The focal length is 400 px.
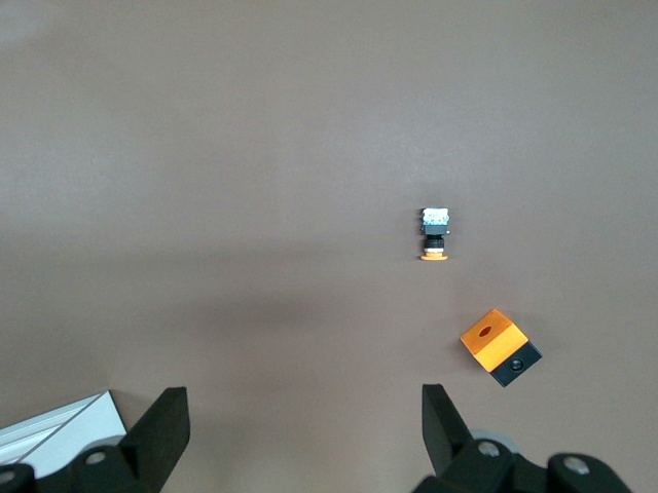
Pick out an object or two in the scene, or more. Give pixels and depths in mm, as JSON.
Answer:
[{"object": "yellow-capped button", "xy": [435, 232], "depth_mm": 575}]

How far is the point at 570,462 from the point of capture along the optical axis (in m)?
0.097

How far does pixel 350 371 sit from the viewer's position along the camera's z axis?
0.643 meters

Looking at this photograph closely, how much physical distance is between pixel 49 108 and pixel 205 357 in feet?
1.507

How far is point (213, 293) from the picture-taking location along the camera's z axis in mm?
636

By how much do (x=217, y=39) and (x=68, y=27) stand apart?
0.746 ft

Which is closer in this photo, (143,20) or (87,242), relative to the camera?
(143,20)

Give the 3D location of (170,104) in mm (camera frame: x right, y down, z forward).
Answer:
(-244, -218, 598)

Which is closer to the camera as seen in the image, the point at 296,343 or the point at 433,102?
the point at 433,102

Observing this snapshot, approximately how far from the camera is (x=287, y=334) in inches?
25.16

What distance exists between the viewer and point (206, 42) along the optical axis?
58.2 centimetres

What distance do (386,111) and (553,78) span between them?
24.2cm

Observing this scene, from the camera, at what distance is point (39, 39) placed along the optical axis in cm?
59.5

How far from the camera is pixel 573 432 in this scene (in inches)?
25.08

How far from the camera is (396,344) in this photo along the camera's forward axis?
632 mm

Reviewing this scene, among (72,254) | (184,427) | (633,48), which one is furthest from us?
(72,254)

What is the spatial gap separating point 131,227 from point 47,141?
0.605 ft

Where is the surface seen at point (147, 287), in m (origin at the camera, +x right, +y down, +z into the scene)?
(-0.297, 0.063, 0.640)
